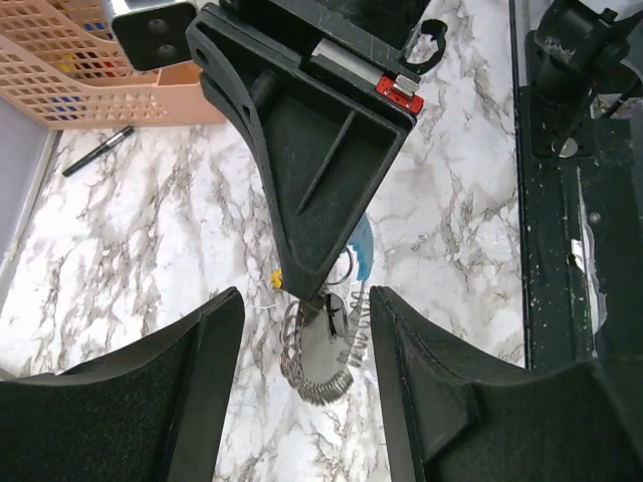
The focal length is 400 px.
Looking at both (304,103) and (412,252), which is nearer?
(304,103)

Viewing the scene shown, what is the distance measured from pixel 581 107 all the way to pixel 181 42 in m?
0.503

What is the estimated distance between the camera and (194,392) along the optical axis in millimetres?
90

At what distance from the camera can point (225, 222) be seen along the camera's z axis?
54.6cm

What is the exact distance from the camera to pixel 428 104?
1.804ft

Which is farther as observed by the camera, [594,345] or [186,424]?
[594,345]

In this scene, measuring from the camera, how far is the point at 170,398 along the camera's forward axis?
77 millimetres

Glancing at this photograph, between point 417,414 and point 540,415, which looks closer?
point 540,415

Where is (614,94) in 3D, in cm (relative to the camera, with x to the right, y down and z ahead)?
(37.6, -19.7, 50.6)

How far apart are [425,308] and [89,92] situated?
1.786 feet

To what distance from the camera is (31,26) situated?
0.557 m

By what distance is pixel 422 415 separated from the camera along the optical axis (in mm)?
72

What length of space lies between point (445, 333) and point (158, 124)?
63.3cm

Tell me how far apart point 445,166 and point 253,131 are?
1.328 feet

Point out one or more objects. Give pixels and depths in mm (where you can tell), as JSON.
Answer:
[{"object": "black pen", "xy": [98, 151], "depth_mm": 615}, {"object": "small yellow key", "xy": [275, 279]}]

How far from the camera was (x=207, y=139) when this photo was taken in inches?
23.42

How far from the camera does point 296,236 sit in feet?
0.533

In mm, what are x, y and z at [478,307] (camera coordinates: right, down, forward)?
(179, 71, 457)
